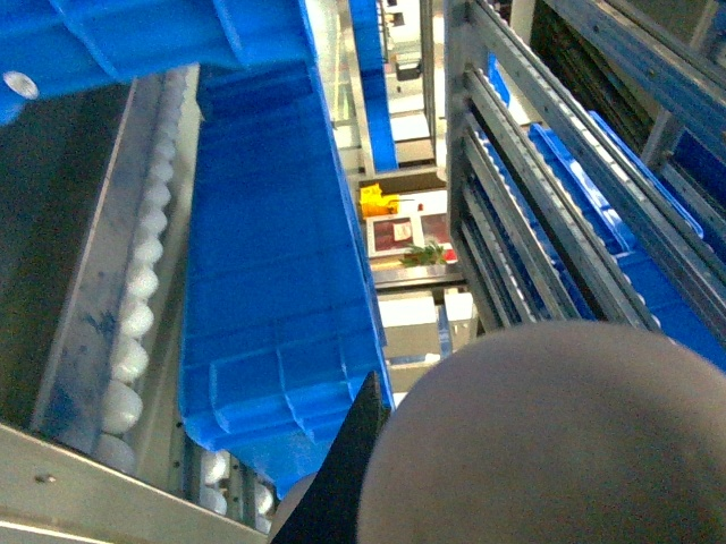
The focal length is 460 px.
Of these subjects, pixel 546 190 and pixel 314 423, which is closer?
pixel 314 423

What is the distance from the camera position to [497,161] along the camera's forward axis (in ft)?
3.833

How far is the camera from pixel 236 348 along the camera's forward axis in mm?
351

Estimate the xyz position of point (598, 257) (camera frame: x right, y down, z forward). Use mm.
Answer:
(344, -33, 704)

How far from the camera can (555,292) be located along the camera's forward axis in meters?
0.946

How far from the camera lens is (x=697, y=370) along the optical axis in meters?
0.066

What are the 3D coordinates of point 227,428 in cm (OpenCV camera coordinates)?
(-10.6, 10.9, 33.3)

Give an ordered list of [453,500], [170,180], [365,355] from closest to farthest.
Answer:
[453,500] < [365,355] < [170,180]

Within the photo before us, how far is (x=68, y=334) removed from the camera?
291 millimetres

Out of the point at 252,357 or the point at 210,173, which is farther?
the point at 210,173

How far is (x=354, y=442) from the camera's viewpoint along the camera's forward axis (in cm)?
8.7

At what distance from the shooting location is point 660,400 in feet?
0.200

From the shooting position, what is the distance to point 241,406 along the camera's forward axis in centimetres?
32.4

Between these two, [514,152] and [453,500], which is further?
[514,152]

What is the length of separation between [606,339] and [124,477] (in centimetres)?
26.6

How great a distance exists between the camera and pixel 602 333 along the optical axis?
0.236 feet

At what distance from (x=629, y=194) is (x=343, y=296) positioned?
0.409 meters

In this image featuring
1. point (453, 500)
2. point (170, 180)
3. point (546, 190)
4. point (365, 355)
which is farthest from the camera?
point (546, 190)

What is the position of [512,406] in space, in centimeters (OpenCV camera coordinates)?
(2.0, 1.8, 6.7)

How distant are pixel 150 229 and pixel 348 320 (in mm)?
173

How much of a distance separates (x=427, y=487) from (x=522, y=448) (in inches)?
0.57

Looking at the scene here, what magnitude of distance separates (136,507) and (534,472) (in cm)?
29.0

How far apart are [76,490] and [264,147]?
1.309ft
